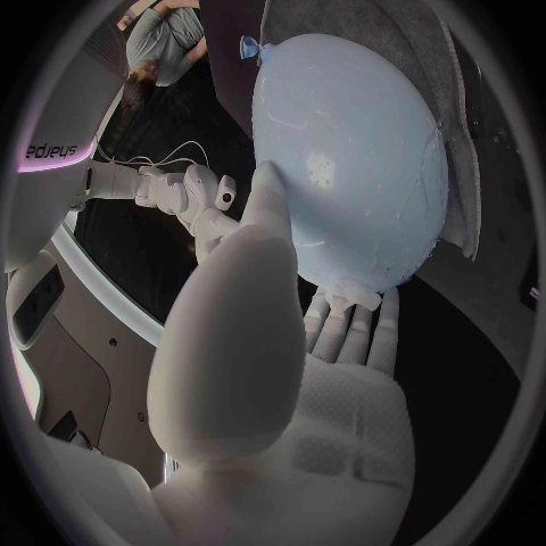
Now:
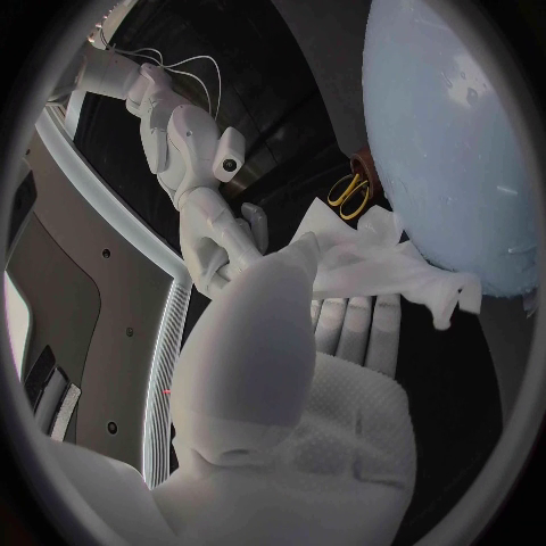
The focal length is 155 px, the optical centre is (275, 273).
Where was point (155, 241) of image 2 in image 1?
[158, 329]
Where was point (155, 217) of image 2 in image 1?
[156, 307]
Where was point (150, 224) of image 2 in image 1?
[153, 313]
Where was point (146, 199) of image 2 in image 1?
[147, 291]
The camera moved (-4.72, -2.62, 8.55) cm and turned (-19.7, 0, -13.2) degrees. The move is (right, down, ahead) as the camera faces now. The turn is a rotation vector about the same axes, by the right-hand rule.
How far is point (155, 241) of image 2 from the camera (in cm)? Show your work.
In image 1: (158, 329)
Lens distortion: too large to triangulate
Estimated depth ≈ 121.3 cm
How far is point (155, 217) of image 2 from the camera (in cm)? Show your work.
In image 1: (156, 307)
Lens distortion: too large to triangulate
Estimated depth ≈ 111.5 cm
